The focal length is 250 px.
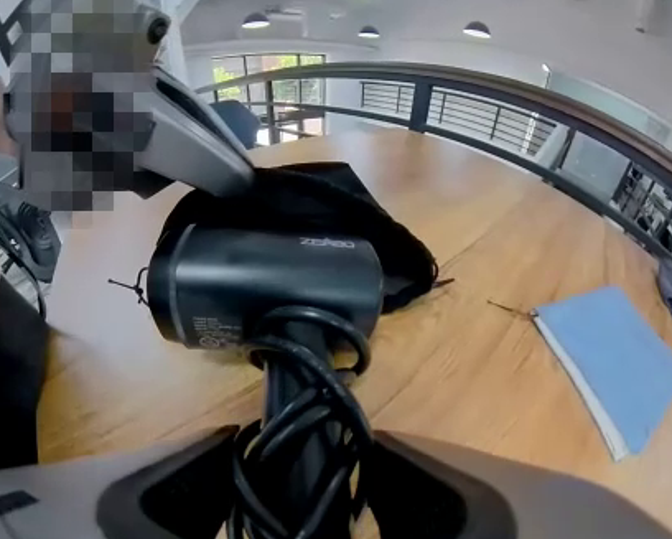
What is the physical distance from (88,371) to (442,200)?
478 millimetres

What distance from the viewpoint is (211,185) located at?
12.8 cm

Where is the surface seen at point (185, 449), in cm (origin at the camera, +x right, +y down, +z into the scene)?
(-5.3, 6.3, 6.4)

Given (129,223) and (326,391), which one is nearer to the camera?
(326,391)

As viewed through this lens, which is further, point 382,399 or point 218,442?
point 382,399

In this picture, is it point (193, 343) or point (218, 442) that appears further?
point (193, 343)

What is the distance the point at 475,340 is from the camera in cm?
18.3

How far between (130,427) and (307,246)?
16.4 centimetres

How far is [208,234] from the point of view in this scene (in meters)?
0.112

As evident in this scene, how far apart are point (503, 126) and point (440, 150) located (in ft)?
18.241

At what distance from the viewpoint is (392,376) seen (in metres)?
0.157

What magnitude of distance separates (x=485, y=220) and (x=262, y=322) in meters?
0.357

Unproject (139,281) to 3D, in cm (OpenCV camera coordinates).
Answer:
(-19.4, 0.6, 20.2)

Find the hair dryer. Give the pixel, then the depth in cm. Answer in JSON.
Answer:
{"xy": [267, 289], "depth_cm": 11.5}

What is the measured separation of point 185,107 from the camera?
13.7 cm

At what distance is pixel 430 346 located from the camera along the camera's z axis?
0.580 ft

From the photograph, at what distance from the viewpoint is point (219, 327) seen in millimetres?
112

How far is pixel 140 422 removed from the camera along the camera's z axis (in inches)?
4.45

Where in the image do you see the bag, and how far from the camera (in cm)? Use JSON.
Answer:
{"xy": [341, 196], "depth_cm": 14.9}
